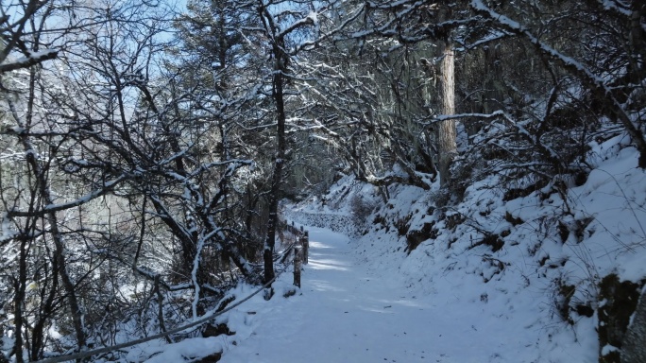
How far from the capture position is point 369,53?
1130 centimetres

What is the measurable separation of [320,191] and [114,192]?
28107 millimetres

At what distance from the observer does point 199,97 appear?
7.78m

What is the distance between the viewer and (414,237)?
967 centimetres

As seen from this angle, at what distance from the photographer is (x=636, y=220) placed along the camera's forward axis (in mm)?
3416

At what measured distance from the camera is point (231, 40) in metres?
11.3

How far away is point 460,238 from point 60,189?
7.60 metres

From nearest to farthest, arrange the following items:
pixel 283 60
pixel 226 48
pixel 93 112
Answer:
pixel 93 112, pixel 283 60, pixel 226 48

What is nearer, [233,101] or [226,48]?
[233,101]

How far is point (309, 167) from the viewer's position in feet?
47.3

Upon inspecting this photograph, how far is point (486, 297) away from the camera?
17.1 ft

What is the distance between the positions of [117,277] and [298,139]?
7406 mm

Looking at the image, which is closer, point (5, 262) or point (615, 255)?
point (615, 255)

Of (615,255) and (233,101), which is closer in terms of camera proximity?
(615,255)

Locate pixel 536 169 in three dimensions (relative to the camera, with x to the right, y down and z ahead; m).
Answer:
(3.28, -0.18, 5.62)

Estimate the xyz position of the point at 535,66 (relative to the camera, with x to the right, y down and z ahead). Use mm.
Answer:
(5092, -2744, 8766)

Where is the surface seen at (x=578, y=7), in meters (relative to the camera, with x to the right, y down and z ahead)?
(2.97, -2.02, 4.26)

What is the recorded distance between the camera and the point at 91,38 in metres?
4.41

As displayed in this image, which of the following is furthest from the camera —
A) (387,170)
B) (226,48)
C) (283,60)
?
(387,170)

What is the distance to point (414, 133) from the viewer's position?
10508mm

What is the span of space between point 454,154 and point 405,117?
2.15 meters

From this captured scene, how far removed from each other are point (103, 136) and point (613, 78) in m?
6.96

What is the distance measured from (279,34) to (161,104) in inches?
134
